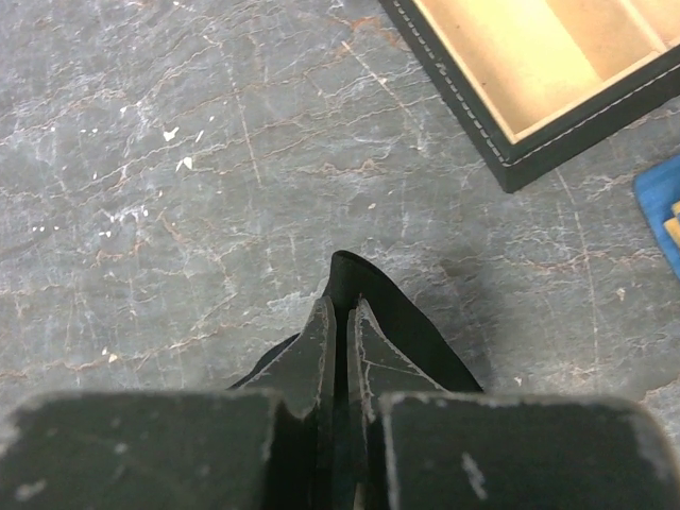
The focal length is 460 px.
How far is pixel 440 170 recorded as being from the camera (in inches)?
9.00

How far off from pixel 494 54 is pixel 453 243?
0.311 feet

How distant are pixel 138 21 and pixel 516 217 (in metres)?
0.280

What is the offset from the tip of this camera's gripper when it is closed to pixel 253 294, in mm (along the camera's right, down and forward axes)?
(-49, 5, 106)

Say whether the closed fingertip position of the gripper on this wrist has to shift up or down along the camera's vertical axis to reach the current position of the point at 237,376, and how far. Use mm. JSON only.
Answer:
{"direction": "down", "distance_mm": 49}

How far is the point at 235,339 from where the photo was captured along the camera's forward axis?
256 mm

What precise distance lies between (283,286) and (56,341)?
16.7 cm

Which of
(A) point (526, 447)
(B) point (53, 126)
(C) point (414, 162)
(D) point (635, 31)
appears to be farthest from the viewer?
(B) point (53, 126)

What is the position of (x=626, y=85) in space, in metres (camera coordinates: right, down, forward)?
(0.103, -0.061, 0.161)

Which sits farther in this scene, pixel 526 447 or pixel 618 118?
pixel 618 118

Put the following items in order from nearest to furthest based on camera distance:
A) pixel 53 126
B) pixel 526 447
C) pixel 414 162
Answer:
1. pixel 526 447
2. pixel 414 162
3. pixel 53 126

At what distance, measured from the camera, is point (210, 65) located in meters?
0.287

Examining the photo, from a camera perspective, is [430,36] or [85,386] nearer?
[430,36]

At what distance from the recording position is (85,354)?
11.47 inches

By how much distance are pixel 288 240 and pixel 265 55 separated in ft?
0.374

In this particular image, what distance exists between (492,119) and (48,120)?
0.314m

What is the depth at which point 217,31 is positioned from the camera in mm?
289

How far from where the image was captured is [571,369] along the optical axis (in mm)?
197

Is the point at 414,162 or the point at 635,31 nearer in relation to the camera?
the point at 635,31

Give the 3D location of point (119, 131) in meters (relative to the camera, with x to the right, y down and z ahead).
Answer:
(-0.146, -0.082, 0.307)

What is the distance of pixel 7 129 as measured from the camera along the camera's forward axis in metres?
0.346

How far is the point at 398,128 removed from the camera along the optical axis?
0.784 feet

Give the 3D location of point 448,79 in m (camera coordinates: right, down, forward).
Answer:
(0.045, -0.072, 0.187)

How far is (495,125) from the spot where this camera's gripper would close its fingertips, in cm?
9.2

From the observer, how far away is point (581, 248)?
20.2cm

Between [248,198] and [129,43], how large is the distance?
15.3 cm

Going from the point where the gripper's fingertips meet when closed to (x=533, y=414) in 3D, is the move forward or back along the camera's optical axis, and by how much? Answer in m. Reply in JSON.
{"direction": "back", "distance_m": 0.116}
